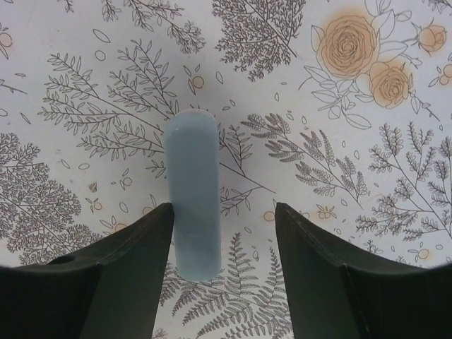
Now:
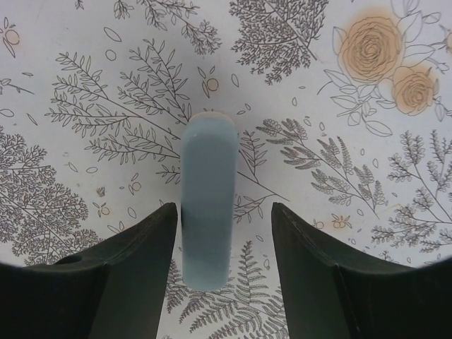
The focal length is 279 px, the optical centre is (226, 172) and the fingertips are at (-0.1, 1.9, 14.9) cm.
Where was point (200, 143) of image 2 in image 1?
[182, 137]
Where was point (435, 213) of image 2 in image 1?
[416, 202]
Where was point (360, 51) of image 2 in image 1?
[337, 48]
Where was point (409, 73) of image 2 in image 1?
[385, 68]
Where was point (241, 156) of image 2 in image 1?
[228, 150]
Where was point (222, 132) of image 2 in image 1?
[203, 127]
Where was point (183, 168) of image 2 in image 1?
[168, 162]
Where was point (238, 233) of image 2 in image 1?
[227, 225]
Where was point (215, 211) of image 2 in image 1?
[202, 204]
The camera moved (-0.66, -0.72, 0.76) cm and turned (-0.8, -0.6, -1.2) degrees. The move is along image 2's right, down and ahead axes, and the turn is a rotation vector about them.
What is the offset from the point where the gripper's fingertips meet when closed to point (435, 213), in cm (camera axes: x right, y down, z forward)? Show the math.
Match in image 1: (416, 202)
Lens distortion: small
With the camera's turn undone = (416, 202) rotated by (0.8, 0.6, 1.2) degrees = (419, 202)
Parallax in x = 419 − 435 = -16 px
Pixels from centre = 419 − 226 = 193 px
Depth = (focal length × move right − pixels from centre × move ahead) / parallax = (279 × (-0.66) − 193 × 0.76) / (-16) = (-184.14 − 146.68) / (-16) = -330.82 / (-16) = 20.7 cm
Right of the camera ≈ 15.8 cm
Down from the camera ≈ 3.1 cm
Offset = (right, down, depth) − fingertips = (15.8, 3.1, 20.7) − (-0.1, 1.9, 14.9) = (15.9, 1.2, 5.8) cm
Between the fingers? no
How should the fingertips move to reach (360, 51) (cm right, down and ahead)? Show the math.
Match in image 1: (337, 48)
Lens distortion: small
With the camera's turn undone = (337, 48) rotated by (0.8, 0.6, 1.2) degrees = (344, 45)
Parallax in x = 344 − 360 = -16 px
Pixels from centre = 344 − 226 = 118 px
Depth = (focal length × move right − pixels from centre × move ahead) / parallax = (279 × (-0.66) − 118 × 0.76) / (-16) = (-184.14 − 89.68) / (-16) = -273.82 / (-16) = 17.1 cm
Right of the camera ≈ 8.4 cm
Down from the camera ≈ -7.5 cm
Offset = (right, down, depth) − fingertips = (8.4, -7.5, 17.1) − (-0.1, 1.9, 14.9) = (8.5, -9.4, 2.2) cm
Between the fingers? no
